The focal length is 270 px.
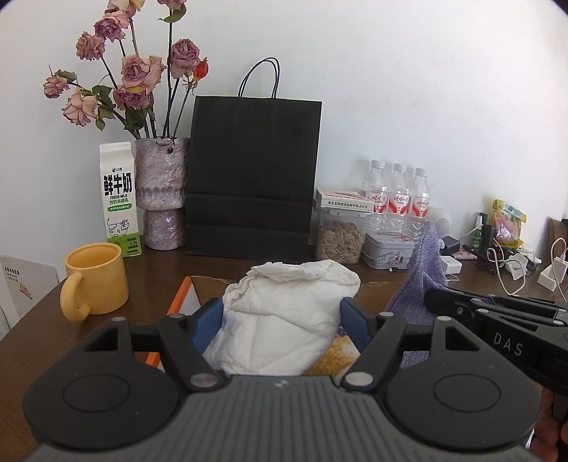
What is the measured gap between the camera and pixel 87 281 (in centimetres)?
27.5

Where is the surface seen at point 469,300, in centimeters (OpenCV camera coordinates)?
(11.9, 4.0, 13.4)

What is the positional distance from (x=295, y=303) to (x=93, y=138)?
0.701m

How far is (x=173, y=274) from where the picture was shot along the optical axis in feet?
1.451

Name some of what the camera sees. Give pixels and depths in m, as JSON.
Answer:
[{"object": "white cloth", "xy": [284, 313], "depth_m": 0.139}]

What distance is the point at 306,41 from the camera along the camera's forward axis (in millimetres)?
494

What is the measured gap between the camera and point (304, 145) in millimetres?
473

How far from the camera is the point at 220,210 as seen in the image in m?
0.509

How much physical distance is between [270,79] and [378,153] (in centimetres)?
30.7

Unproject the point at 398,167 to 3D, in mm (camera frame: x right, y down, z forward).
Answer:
(278, -168, 578)

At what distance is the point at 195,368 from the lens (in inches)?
2.48

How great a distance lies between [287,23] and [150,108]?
37.6cm

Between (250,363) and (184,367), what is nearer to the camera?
(184,367)

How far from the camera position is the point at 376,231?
586 millimetres

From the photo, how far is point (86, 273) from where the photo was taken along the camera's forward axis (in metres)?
0.272

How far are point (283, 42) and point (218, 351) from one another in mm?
629

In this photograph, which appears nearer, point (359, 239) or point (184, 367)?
point (184, 367)
